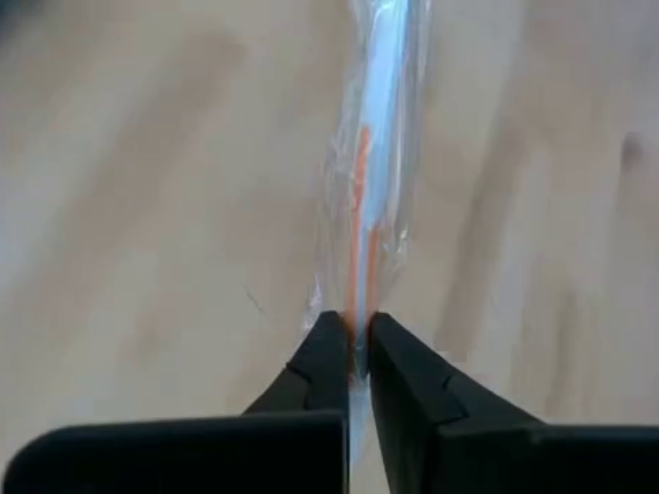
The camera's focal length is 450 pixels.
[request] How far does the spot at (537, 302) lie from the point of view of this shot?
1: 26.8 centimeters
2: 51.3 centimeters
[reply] 1
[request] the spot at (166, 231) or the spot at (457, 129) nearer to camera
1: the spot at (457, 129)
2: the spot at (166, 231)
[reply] 2
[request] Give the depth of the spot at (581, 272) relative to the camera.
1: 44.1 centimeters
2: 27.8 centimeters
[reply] 2
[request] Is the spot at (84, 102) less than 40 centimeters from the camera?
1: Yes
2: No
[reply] 1
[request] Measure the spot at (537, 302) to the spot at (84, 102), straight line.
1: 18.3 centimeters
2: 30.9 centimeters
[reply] 2
